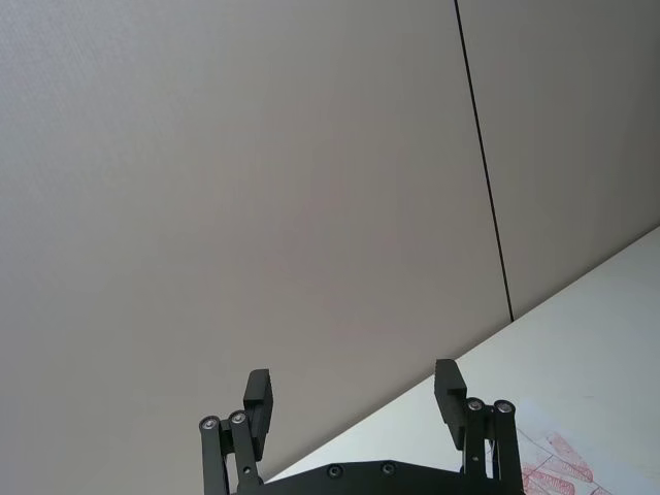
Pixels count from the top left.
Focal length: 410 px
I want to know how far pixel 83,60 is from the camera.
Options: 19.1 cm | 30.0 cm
30.0 cm
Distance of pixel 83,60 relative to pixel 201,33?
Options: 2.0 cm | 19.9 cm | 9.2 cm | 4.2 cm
9.2 cm
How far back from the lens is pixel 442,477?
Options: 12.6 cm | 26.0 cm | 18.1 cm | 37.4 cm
12.6 cm
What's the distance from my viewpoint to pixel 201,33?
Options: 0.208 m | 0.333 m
0.333 m
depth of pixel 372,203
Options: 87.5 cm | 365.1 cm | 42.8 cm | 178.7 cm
42.8 cm
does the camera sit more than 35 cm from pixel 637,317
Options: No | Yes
Yes
